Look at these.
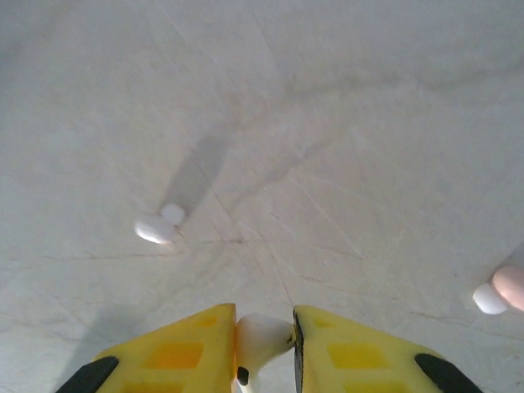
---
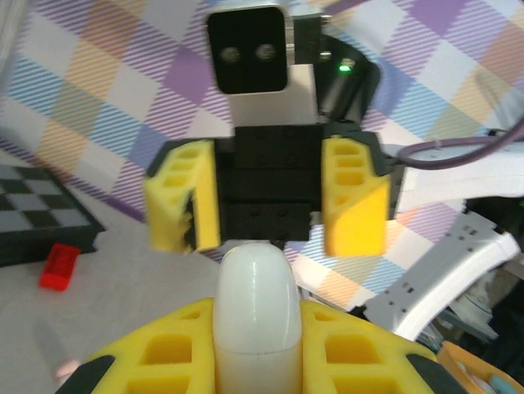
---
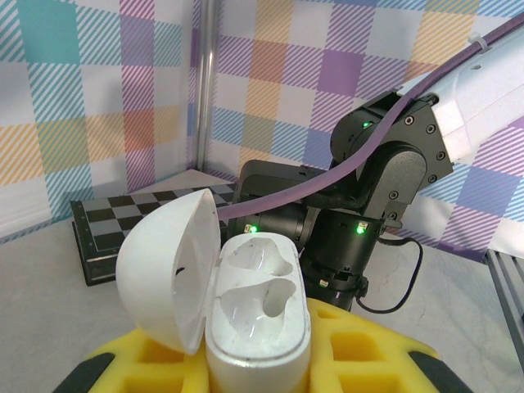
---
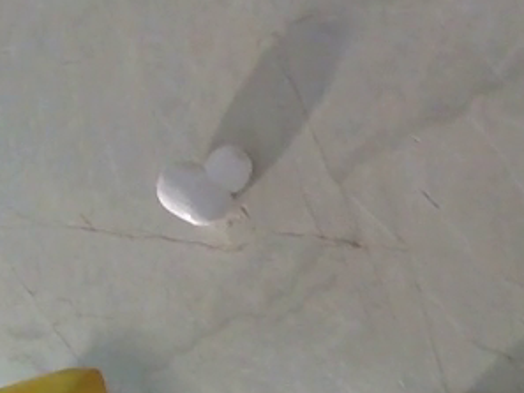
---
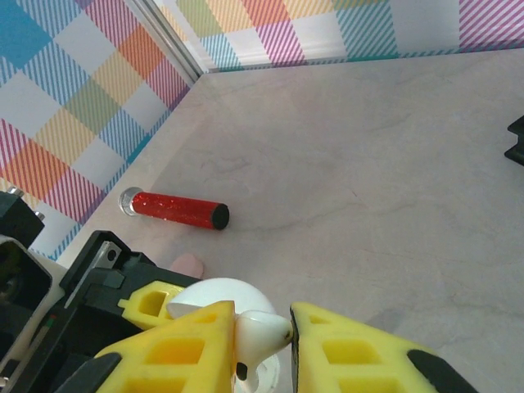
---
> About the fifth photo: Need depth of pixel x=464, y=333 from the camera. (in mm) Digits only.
267
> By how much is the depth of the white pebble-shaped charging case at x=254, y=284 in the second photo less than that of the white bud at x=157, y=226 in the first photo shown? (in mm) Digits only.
105
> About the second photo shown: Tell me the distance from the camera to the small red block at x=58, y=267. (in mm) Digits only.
400
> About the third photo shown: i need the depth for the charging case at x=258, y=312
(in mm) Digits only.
64
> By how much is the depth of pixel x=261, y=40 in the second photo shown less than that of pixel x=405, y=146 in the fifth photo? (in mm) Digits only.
242
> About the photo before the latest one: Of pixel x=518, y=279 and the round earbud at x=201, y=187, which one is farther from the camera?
round earbud at x=201, y=187
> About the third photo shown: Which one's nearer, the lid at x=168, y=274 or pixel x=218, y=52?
lid at x=168, y=274
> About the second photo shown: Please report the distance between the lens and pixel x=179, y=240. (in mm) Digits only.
118
